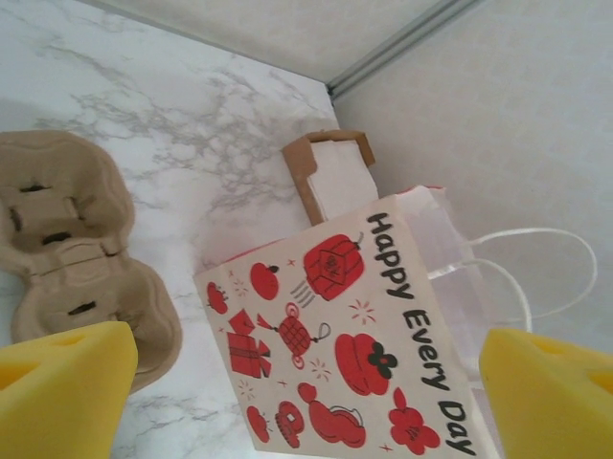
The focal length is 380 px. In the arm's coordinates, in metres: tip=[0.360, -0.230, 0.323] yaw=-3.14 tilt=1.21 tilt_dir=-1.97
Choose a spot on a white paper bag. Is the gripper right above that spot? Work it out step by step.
White paper bag: pixel (335, 355)
Going straight down, the gripper lands at: (17, 402)
Gap right in the picture ≈ 0.186 m
Gap up in the picture ≈ 0.044 m
Picture right, in the arm's axes = (cos(yaw), sin(yaw)) = (cos(-3.14), sin(-3.14)) = (-1.000, -0.002)
Picture up, in the arm's axes = (-sin(yaw), cos(yaw)) = (0.002, -1.000)
Move = gap right × picture right + gap up × picture up = 0.186 × (-1.000, -0.002) + 0.044 × (0.002, -1.000) = (-0.186, -0.044) m
Target = tip + move = (0.360, -0.230) + (-0.186, -0.044) = (0.174, -0.274) m
Distance to move = √((-0.186)² + (-0.044)²) = 0.191 m
Lined up (within 0.02 m)? 0.191 ≥ 0.02, so no
